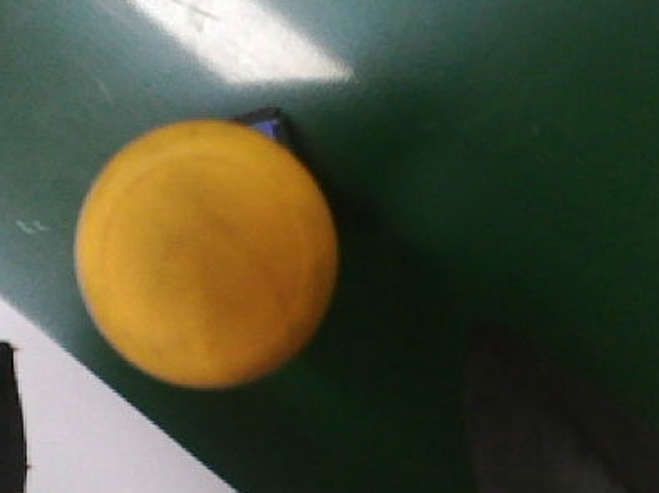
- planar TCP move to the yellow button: Left 6 mm; up 18 mm
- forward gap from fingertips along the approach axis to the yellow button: 9 mm
